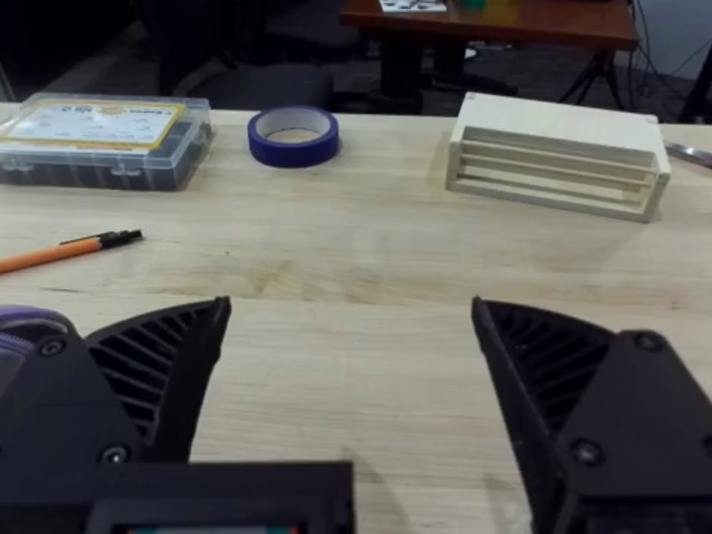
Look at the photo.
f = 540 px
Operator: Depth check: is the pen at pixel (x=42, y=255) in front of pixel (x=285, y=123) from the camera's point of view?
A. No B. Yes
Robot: B.
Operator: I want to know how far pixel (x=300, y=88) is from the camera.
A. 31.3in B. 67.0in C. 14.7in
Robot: B.
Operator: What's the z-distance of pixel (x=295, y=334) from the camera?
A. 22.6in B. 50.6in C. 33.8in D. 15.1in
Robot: D.
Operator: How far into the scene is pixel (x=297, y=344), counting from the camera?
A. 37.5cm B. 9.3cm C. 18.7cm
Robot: A.
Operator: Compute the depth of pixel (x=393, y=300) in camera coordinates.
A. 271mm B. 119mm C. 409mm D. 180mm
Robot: C.
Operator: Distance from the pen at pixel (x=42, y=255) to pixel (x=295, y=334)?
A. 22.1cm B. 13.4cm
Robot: A.
